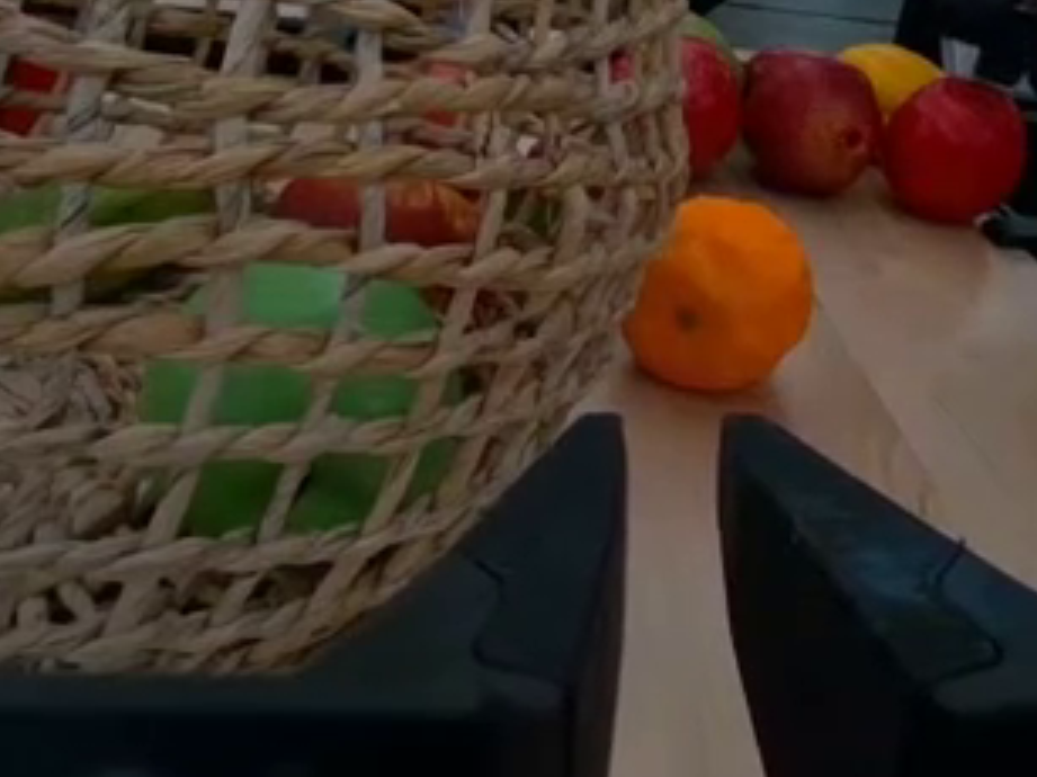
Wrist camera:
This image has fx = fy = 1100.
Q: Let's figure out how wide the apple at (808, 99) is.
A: About 7.8 centimeters.
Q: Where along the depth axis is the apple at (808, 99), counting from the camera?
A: About 62.9 centimeters.
